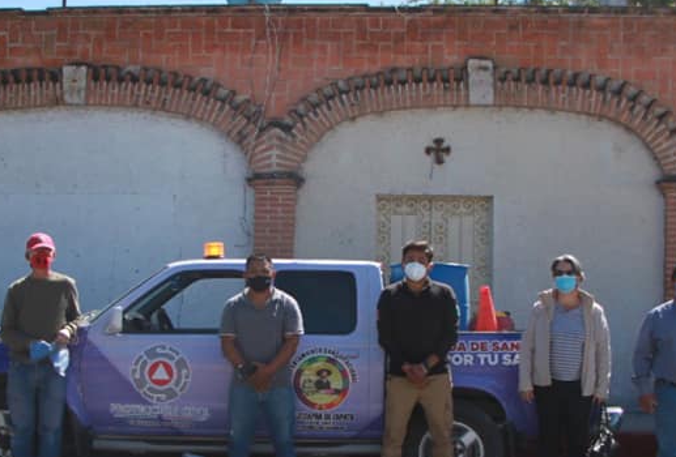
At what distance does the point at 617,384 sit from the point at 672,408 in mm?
4692

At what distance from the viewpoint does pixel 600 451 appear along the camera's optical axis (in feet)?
27.7

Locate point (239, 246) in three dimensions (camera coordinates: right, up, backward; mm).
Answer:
(-1039, -189, -12900)

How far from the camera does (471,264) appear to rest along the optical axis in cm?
1274

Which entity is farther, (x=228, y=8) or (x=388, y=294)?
(x=228, y=8)

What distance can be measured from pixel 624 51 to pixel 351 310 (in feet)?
17.9

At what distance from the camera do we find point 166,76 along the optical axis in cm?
1306

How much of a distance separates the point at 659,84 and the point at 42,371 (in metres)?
7.32

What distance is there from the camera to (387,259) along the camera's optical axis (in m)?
12.8

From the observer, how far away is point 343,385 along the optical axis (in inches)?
341

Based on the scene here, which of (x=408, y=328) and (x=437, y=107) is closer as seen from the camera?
(x=408, y=328)

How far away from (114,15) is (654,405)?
7739 mm

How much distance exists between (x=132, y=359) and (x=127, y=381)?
0.16 metres

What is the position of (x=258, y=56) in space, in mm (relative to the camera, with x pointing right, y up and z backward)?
(-850, 1840, -13033)

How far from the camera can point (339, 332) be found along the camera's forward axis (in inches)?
346

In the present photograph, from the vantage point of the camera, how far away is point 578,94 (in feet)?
41.5

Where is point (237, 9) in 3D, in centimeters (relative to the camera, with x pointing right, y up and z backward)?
(-107, 235, -1306)

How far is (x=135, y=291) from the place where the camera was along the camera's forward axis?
29.3 ft

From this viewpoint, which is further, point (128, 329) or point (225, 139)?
point (225, 139)

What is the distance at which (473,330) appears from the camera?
9.09 meters

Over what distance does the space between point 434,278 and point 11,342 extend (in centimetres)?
316
